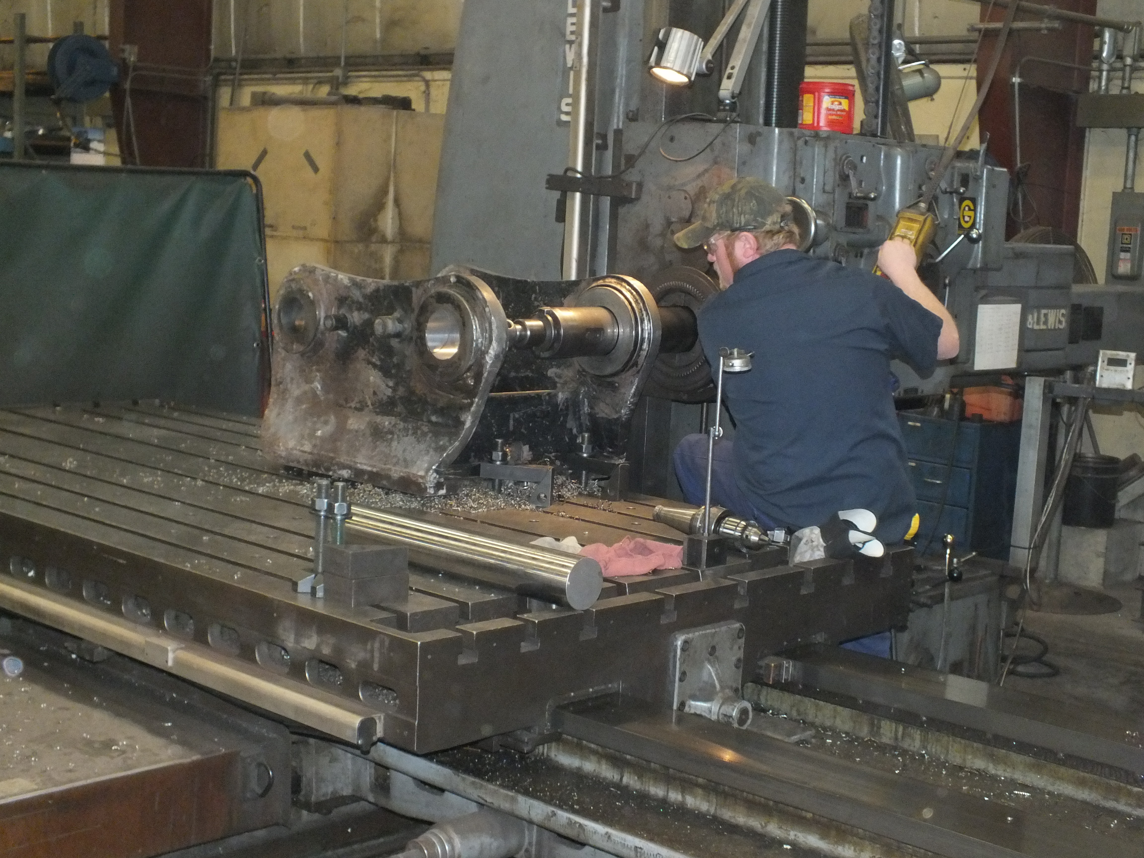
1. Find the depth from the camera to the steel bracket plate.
From where the picture was taken, the steel bracket plate is about 397 centimeters away.
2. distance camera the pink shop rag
The camera sees the pink shop rag at a depth of 410 centimeters.
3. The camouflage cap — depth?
The scene depth at the camouflage cap is 469 centimeters.
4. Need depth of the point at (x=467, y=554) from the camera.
The point at (x=467, y=554) sits 398 centimeters from the camera.
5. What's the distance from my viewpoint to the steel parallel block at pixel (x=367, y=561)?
The estimated depth of the steel parallel block at pixel (x=367, y=561) from the camera is 366 centimeters.
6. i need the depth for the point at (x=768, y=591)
By my estimate, the point at (x=768, y=591) is 412 centimeters from the camera.
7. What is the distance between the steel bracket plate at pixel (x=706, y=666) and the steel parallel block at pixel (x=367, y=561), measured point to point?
The Euclidean distance from the steel bracket plate at pixel (x=706, y=666) to the steel parallel block at pixel (x=367, y=561) measures 75 centimeters.
